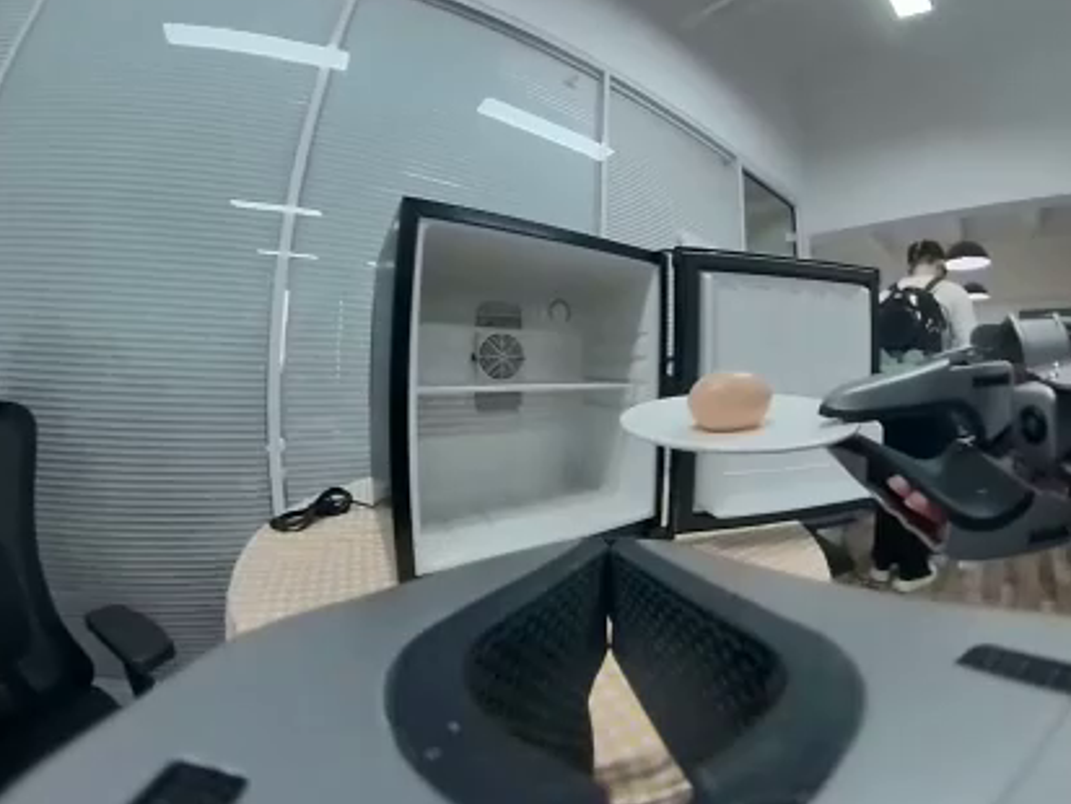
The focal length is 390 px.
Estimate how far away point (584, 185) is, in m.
1.543
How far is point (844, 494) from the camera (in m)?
0.579
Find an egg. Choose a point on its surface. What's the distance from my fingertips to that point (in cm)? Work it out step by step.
Where the fingertips would meet: at (620, 531), depth ≈ 11.0 cm
Egg: at (729, 400), depth ≈ 24.2 cm
Ahead = object depth − fingertip depth = 24.2 − 11.0 = 13.2 cm
Right of the fingertips ≈ 8.0 cm
Down from the fingertips ≈ -2.2 cm
Straight-line distance = √(ahead² + right² + down²) = √(13.2² + 8.0² + (-2.2)²) = 15.6 cm
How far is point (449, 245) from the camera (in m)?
0.485
